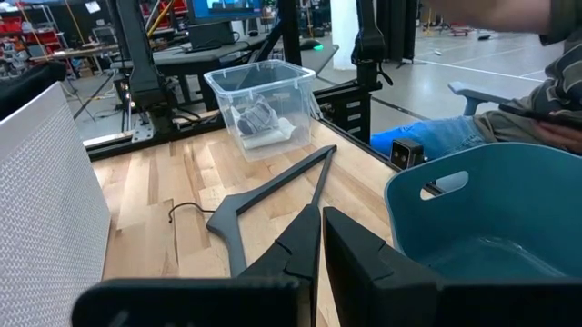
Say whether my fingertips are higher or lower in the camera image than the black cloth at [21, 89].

lower

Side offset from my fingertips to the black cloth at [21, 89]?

left: 339 millimeters

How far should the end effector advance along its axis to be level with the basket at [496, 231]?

208 millimeters

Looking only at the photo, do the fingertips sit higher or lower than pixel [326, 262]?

higher

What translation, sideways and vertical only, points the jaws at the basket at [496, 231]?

right: 234 millimeters, then down: 139 millimeters

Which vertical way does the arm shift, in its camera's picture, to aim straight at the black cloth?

up

